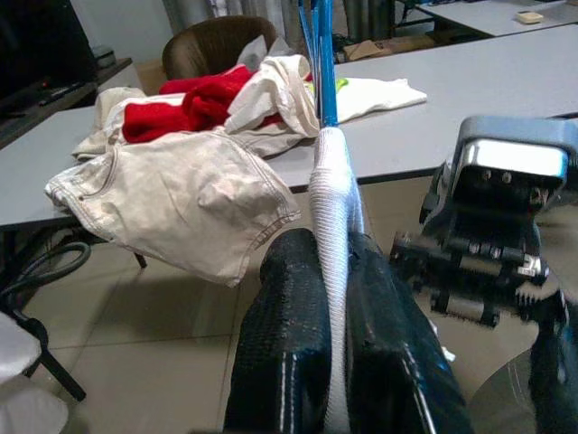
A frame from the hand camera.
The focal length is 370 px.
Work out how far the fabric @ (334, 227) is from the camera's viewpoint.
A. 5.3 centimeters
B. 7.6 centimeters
B.
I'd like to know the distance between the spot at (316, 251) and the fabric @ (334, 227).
0.6 centimeters.
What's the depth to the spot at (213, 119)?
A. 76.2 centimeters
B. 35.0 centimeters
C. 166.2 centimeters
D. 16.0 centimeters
A.
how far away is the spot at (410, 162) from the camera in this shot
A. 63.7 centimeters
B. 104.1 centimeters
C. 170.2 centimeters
A.
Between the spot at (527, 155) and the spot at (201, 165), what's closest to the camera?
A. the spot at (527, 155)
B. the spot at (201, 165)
A.
